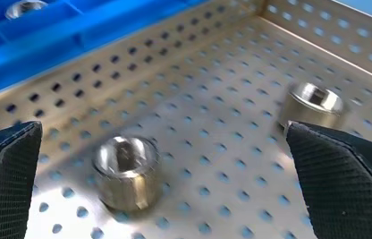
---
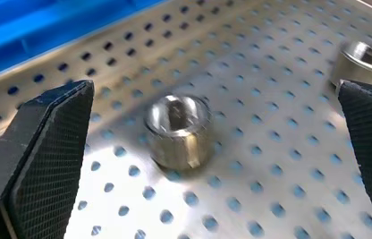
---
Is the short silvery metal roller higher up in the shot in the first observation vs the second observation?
no
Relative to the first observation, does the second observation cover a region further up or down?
down
